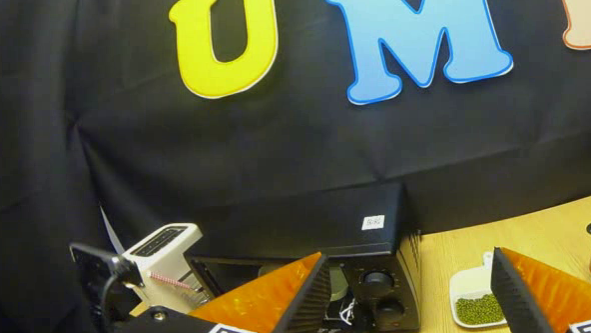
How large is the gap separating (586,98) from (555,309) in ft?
2.094

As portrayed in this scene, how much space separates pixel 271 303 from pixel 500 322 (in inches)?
15.43

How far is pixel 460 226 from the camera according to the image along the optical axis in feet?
2.029

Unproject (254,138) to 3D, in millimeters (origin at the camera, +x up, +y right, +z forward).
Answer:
(68, -95, 720)

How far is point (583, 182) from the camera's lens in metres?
0.484

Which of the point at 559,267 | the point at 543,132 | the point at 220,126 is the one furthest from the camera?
the point at 220,126

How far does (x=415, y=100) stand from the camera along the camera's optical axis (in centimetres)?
56.5

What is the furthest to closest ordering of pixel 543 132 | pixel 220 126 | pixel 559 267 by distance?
pixel 220 126
pixel 543 132
pixel 559 267

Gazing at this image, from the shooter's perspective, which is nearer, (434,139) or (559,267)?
(559,267)

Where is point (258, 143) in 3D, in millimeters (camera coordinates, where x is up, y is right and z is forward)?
(56, -86, 721)

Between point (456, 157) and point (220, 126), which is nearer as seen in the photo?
point (456, 157)

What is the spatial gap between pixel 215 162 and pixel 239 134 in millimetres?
110

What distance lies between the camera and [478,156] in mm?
554

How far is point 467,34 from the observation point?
0.481 m

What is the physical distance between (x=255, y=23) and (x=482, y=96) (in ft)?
1.667

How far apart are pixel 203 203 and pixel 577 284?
0.826 m

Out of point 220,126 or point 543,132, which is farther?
point 220,126

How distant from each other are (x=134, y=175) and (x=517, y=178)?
961mm

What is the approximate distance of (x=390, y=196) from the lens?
48.5 centimetres

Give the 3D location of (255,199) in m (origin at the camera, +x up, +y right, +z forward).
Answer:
(-0.090, -0.101, 0.773)

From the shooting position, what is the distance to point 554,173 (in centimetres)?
50.4

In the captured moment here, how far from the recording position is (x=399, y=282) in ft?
1.168

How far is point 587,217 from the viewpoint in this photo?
1.440ft
